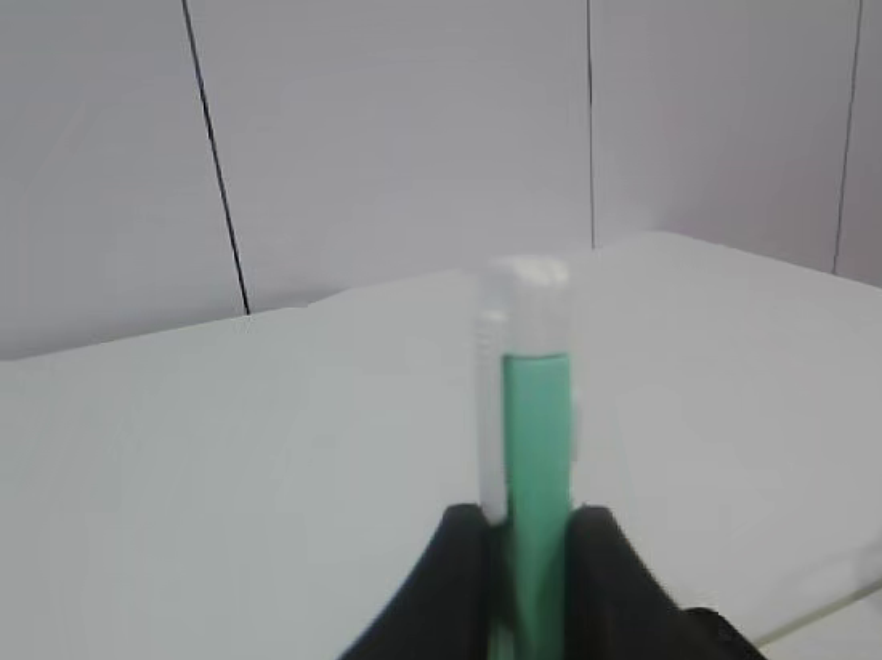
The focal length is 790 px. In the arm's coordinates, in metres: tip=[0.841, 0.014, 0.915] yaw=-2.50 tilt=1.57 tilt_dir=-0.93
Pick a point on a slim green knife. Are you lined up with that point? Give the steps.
Slim green knife: pixel (534, 401)
Spot straight below the gripper: (529, 566)
Offset right in the picture ≈ 0.001 m
Offset up in the picture ≈ 0.002 m
Picture right, in the arm's axes = (cos(yaw), sin(yaw)) = (cos(-2.50), sin(-2.50)) = (-0.801, -0.598)
Picture up, in the arm's axes = (-sin(yaw), cos(yaw)) = (0.598, -0.801)
Move = offset right * picture right + offset up * picture up = 0.001 * (-0.801, -0.598) + 0.002 * (0.598, -0.801) = (0.000, -0.002) m
New position = tip + move = (0.841, 0.014) + (0.000, -0.002) = (0.841, 0.012) m
Distance to move = sqrt(0.000^2 + (-0.002)^2) = 0.002 m
Lined up (within 0.02 m)? 0.002 < 0.02, so yes
